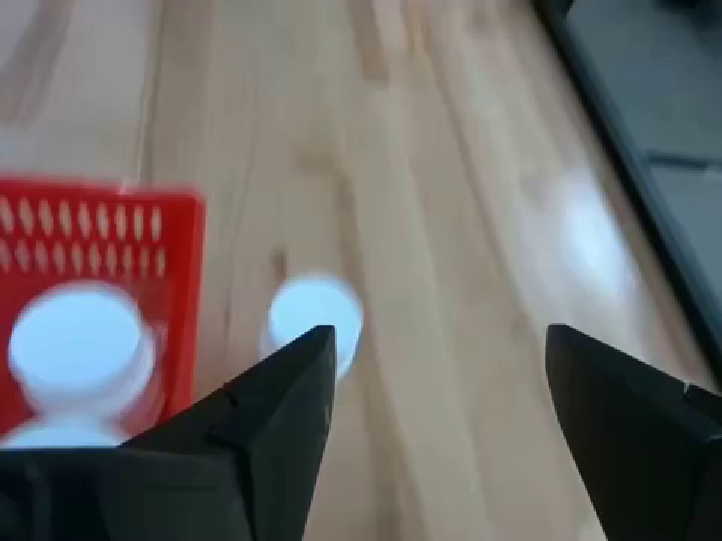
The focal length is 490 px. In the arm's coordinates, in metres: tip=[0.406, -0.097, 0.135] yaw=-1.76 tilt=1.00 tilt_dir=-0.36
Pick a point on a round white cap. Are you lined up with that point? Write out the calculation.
Round white cap: at (316, 301)
Where the gripper would land, going straight down: (343, 482)
Offset right in the picture ≈ -0.027 m
Offset up in the picture ≈ 0.051 m
Picture right, in the arm's axes = (cos(yaw), sin(yaw)) = (cos(-1.76), sin(-1.76)) = (-0.188, -0.982)
Picture up, in the arm's axes = (-sin(yaw), cos(yaw)) = (0.982, -0.188)
Move = offset right × picture right + offset up × picture up = -0.027 × (-0.188, -0.982) + 0.051 × (0.982, -0.188) = (0.055, 0.017) m
New position = tip + move = (0.406, -0.097) + (0.055, 0.017) = (0.461, -0.080) m
Length of the move = √(0.055² + 0.017²) = 0.058 m
Lined up (within 0.02 m)? 0.058 ≥ 0.02, so no
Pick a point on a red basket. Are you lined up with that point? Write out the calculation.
Red basket: at (26, 233)
Where the gripper would land, going straight down: (343, 482)
Offset right in the picture ≈ -0.152 m
Offset up in the picture ≈ 0.083 m
Picture right, in the arm's axes = (cos(yaw), sin(yaw)) = (cos(-1.76), sin(-1.76)) = (-0.188, -0.982)
Picture up, in the arm's axes = (-sin(yaw), cos(yaw)) = (0.982, -0.188)
Move = offset right × picture right + offset up × picture up = -0.152 × (-0.188, -0.982) + 0.083 × (0.982, -0.188) = (0.110, 0.134) m
New position = tip + move = (0.406, -0.097) + (0.110, 0.134) = (0.516, 0.037) m
Length of the move = √(0.110² + 0.134²) = 0.173 m
Lined up (within 0.02 m)? 0.173 ≥ 0.02, so no
